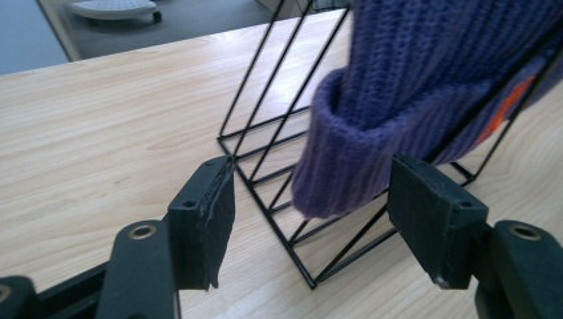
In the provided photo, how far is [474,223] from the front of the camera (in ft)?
0.219

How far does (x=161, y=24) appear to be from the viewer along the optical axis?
1.607 metres

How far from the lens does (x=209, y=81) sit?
0.338 metres

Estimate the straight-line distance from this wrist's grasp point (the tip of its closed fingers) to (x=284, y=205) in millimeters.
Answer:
125

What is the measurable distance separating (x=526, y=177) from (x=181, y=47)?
1.384 feet

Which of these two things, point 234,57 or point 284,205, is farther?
point 234,57

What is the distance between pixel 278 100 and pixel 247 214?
0.484ft

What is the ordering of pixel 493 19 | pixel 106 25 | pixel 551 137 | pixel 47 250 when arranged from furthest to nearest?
1. pixel 106 25
2. pixel 551 137
3. pixel 47 250
4. pixel 493 19

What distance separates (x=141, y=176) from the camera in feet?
0.797

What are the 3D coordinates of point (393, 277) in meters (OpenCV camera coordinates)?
(0.081, 0.085, 0.205)

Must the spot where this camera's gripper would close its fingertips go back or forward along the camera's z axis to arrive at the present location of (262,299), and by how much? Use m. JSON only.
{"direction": "forward", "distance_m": 0.077}

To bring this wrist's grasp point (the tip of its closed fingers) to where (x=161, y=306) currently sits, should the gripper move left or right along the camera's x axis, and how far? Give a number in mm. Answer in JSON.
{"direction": "left", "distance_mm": 30}

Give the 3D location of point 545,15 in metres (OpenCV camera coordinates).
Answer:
(0.097, -0.053, 0.105)

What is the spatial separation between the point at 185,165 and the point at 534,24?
9.40 inches

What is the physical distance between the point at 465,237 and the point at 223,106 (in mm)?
275

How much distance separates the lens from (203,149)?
269 mm

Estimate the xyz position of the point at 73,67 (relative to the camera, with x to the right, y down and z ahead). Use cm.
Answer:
(-24.4, -10.8, 33.6)

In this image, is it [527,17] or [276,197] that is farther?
[276,197]

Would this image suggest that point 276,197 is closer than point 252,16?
Yes

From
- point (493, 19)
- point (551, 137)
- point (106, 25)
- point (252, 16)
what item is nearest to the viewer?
point (493, 19)

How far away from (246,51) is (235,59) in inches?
1.00

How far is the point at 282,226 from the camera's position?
224 mm

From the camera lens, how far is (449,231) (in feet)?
0.226

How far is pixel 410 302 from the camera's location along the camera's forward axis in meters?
0.194

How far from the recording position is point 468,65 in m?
0.115

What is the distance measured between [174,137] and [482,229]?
25.9 centimetres

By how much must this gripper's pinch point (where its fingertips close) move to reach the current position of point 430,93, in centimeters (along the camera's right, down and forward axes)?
(5.2, -3.4, 0.6)
